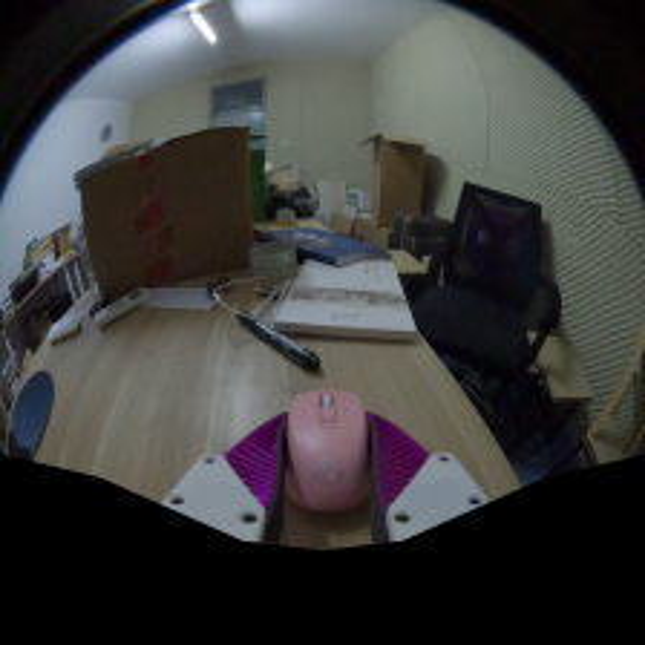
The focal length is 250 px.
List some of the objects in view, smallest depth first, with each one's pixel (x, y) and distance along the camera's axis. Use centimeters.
- black marker pen: [300, 355]; 26.1 cm
- white remote control: [116, 309]; 35.3 cm
- white book: [361, 298]; 36.2 cm
- brown cardboard box: [182, 208]; 40.5 cm
- white paper sheet: [159, 298]; 41.8 cm
- clear plastic container: [269, 257]; 44.2 cm
- blue book: [332, 249]; 51.9 cm
- black office chair: [479, 286]; 99.4 cm
- brown cardboard box: [398, 162]; 163.7 cm
- brown cardboard box: [367, 231]; 223.6 cm
- brown cardboard box: [341, 223]; 284.3 cm

